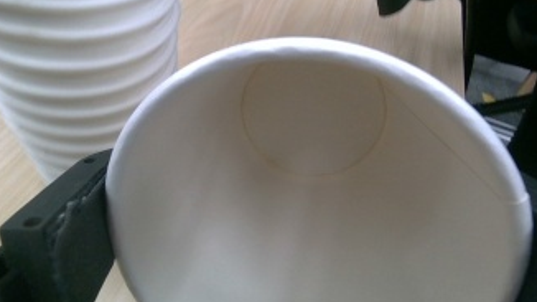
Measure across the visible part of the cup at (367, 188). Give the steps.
Real span ≈ 8.0 cm
Opposite edges: (106, 188), (524, 188)
Span in the image = 524 - 106 = 418 px
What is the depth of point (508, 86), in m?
1.380
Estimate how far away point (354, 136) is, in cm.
13.1
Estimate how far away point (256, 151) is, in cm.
13.9
